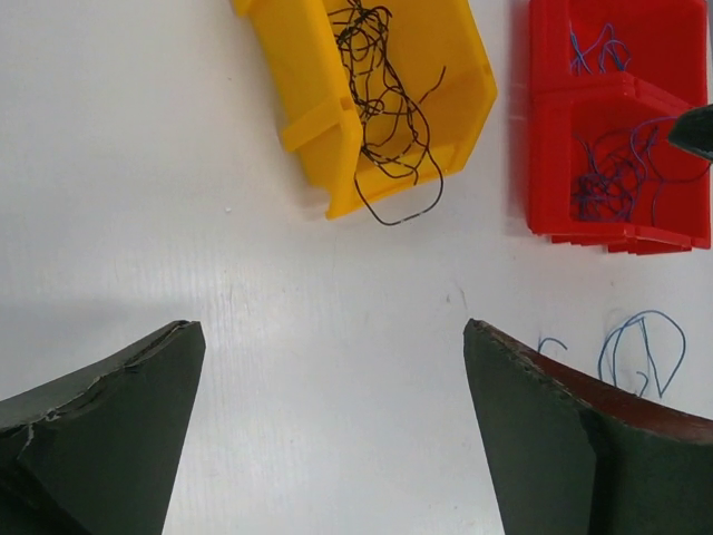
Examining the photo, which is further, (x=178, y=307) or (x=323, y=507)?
(x=323, y=507)

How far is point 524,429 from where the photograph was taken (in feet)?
0.339

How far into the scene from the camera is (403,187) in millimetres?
319

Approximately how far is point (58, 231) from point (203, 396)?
0.117m

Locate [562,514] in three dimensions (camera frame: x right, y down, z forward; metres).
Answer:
(0.036, 0.044, 0.086)

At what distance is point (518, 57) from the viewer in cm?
43.6

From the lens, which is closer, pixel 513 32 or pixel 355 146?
pixel 355 146

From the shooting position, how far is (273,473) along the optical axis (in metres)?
0.292

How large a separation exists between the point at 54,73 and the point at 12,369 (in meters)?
0.152

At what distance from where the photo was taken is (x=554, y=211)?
395mm

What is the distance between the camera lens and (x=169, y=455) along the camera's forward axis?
12.0 centimetres

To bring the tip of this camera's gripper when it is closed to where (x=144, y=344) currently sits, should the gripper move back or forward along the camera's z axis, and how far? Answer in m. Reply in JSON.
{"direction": "back", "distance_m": 0.033}

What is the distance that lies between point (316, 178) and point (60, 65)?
0.497 feet

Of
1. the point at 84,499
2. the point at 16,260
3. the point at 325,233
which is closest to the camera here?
the point at 84,499

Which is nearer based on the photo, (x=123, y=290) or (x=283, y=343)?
(x=123, y=290)

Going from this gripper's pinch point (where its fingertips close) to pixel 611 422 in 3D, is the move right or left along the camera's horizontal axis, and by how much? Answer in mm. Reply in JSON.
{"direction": "right", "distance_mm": 46}

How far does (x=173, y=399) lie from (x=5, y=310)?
0.162 meters

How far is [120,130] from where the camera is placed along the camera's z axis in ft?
0.848

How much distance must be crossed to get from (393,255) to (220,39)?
180 millimetres

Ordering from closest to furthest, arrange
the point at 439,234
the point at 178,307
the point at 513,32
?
the point at 178,307
the point at 439,234
the point at 513,32

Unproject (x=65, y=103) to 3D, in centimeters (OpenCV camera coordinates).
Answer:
(-15.2, -8.6, 24.5)

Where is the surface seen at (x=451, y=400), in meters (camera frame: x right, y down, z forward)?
(0.072, 0.101, 0.370)

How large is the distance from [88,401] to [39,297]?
0.188m

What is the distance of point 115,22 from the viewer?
0.854 ft

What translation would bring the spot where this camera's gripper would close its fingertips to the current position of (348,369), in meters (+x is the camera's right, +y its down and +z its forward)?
(0.002, 0.048, 0.175)

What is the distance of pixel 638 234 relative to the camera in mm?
386

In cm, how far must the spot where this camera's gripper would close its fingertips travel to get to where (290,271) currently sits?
16.3
